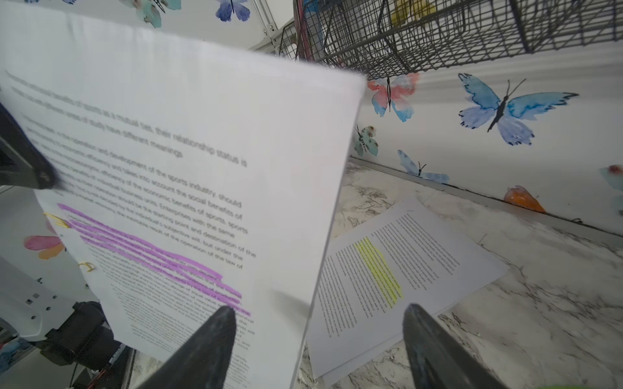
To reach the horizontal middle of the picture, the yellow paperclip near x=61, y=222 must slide right.
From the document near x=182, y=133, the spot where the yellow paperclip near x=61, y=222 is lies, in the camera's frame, 116 millimetres to the left, 39 millimetres down and 60 millimetres forward.
